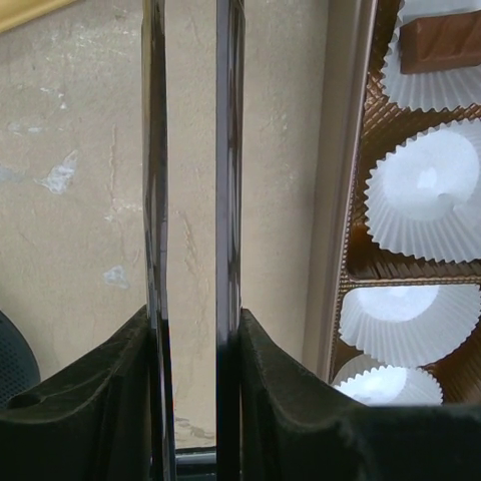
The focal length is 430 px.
jaw tip to the chocolate at (449, 40) distance (millimetres) ... 151
